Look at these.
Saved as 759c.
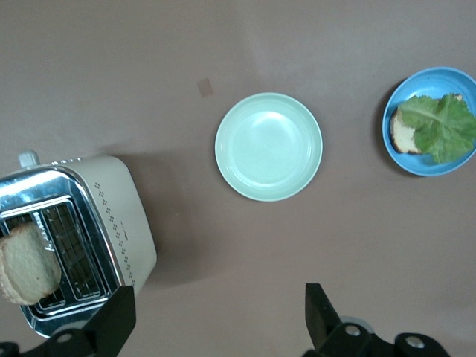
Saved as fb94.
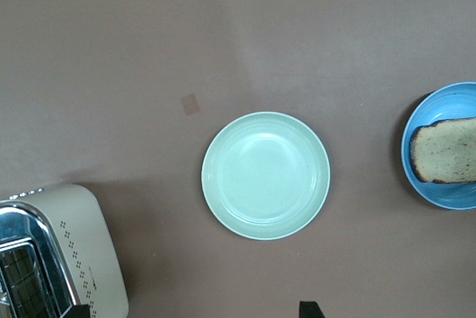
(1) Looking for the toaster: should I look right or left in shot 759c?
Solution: Left.
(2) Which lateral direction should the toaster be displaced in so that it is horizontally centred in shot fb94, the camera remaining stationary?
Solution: Right.
